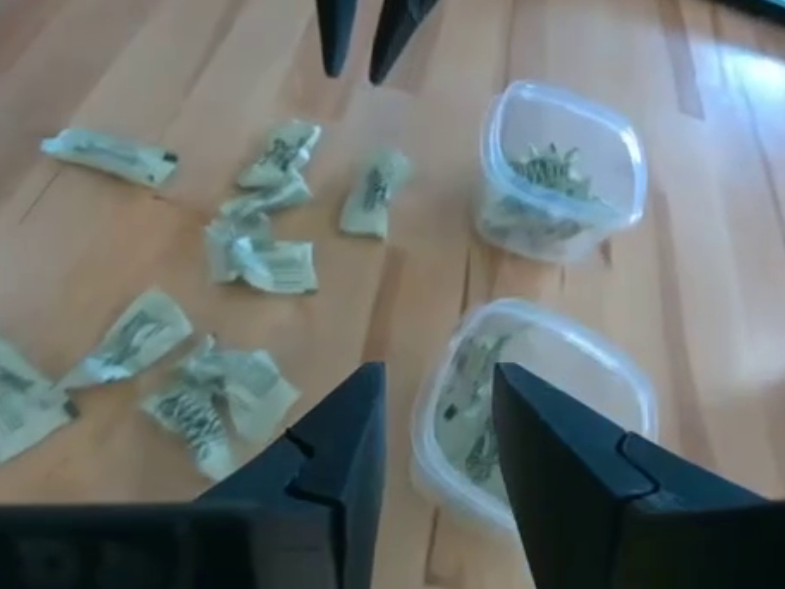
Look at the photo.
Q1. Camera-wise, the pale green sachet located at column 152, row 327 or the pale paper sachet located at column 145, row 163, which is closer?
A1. the pale green sachet

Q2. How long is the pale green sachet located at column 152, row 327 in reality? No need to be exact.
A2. 4 centimeters

